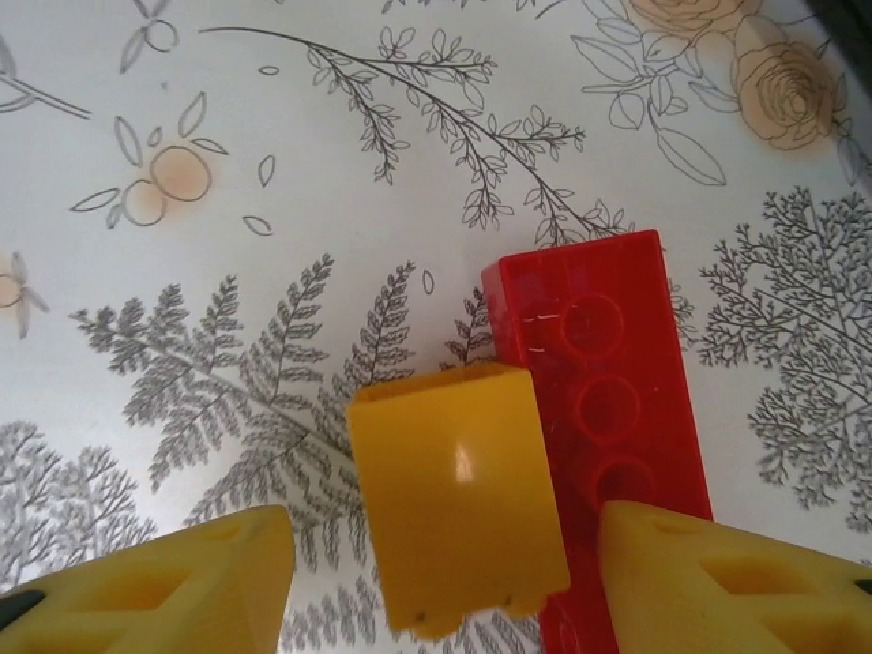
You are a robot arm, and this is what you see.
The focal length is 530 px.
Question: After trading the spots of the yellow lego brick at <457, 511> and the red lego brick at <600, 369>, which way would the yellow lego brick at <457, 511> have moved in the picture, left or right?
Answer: Right.

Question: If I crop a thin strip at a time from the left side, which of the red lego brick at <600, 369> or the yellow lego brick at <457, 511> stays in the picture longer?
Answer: The red lego brick.

